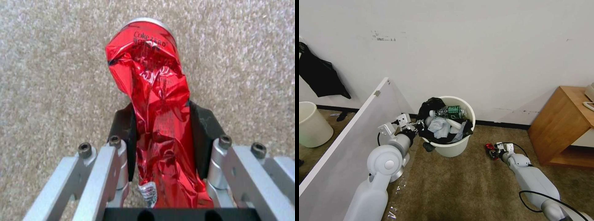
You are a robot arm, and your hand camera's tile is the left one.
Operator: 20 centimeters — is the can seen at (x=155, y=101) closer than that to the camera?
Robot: yes
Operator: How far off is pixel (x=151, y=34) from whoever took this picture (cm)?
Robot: approx. 10.5 centimeters
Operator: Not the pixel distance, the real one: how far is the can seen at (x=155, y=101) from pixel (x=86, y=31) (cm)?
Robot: approx. 12.7 centimeters
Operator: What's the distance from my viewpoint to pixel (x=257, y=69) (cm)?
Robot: approx. 15.7 centimeters
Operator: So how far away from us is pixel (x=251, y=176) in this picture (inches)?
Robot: approx. 2.4 inches
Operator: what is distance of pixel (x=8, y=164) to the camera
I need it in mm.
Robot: approx. 151 millimeters
